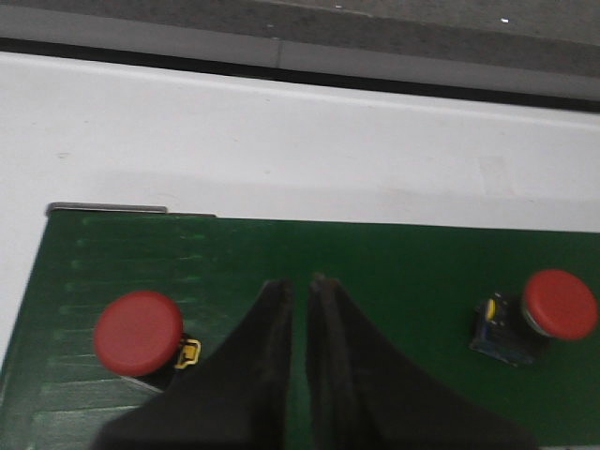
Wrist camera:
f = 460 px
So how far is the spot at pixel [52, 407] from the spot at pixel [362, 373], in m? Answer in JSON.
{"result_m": 0.245}

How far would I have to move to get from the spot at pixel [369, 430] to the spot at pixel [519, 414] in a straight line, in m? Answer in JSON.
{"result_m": 0.270}

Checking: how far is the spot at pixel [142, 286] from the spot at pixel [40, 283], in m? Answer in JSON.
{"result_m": 0.061}

